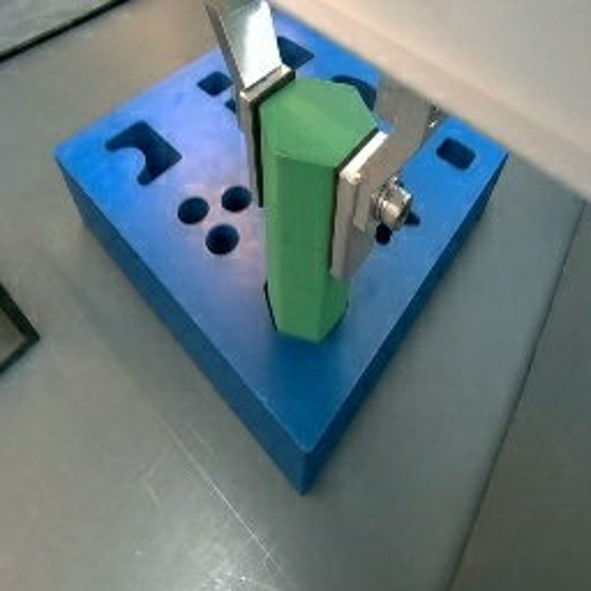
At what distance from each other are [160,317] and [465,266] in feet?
0.719

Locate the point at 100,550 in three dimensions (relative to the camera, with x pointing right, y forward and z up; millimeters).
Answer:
(-94, 178, -96)

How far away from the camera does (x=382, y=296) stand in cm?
19.3

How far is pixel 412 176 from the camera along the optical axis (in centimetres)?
23.9

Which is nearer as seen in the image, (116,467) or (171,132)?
(116,467)

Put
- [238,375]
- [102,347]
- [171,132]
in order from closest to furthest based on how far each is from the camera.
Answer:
[238,375], [102,347], [171,132]

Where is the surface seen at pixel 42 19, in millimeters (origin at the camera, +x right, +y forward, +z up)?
(-289, 420, 243)

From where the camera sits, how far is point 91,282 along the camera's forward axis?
0.836ft

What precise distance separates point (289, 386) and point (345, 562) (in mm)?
73

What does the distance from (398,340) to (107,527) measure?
6.92 inches

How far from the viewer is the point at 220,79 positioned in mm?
303

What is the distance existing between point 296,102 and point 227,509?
0.152 meters

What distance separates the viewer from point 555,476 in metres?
0.174

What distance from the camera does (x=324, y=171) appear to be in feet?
0.390

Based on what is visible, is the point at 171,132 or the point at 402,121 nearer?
the point at 402,121

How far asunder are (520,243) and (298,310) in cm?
21.5

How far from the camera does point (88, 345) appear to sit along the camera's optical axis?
9.14 inches

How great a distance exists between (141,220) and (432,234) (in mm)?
174

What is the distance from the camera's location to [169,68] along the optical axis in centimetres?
39.3

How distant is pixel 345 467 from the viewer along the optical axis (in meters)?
0.198

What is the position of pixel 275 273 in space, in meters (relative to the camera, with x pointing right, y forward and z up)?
(-0.006, 0.154, 0.007)

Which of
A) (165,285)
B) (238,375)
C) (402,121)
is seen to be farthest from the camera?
(165,285)

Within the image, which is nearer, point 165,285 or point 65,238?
point 165,285
